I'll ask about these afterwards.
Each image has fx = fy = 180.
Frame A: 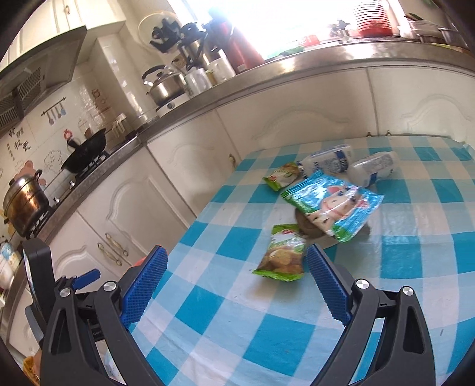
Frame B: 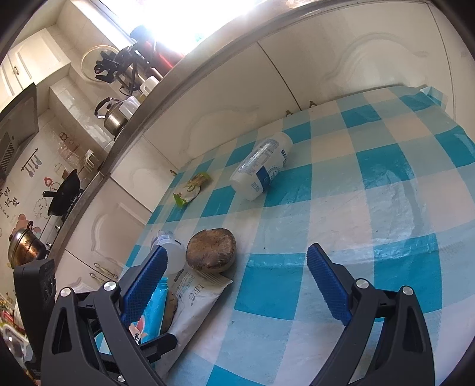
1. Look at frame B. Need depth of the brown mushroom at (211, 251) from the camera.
Its depth is about 17.0 cm.
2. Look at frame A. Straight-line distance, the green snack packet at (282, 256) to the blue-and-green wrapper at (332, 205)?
Close to 7.8 cm.
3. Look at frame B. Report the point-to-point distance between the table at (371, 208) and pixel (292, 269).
Estimated: 8.5 cm.
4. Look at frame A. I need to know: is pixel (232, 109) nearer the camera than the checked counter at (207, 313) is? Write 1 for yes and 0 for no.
0
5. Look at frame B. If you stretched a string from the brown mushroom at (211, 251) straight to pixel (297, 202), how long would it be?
Around 9.9 cm, point to point.
